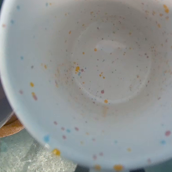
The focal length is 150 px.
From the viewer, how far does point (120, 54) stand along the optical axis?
0.13m

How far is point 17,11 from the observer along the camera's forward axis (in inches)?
2.33

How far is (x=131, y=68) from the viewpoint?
130mm

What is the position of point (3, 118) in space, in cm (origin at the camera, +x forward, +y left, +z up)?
(12.3, 5.8, -2.0)

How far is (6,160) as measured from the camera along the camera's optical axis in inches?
7.88

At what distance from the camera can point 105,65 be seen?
0.439 feet

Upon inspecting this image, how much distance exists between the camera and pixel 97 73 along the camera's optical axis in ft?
0.44

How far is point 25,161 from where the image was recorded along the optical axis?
0.20 m

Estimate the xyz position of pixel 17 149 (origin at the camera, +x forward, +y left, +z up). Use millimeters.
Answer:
(197, 74, -65)

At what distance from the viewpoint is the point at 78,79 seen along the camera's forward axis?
13.4cm

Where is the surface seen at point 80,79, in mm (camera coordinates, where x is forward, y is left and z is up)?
(134, 3, 6)

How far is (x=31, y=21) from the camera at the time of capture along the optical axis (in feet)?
0.22
